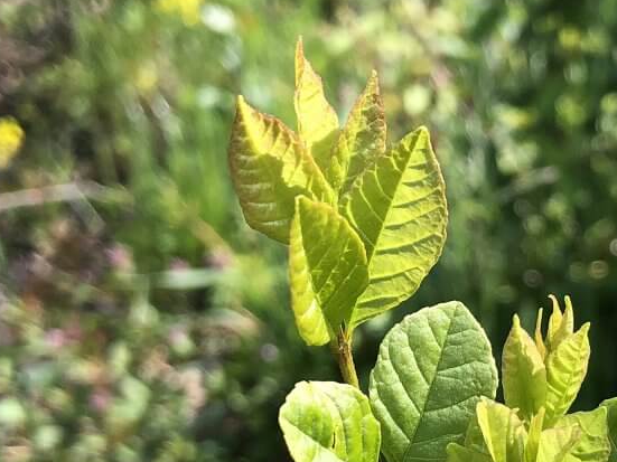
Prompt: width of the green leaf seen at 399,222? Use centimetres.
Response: 2.4

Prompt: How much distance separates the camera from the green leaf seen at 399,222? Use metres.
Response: 0.337

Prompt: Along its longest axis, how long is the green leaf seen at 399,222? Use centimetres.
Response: 4.4

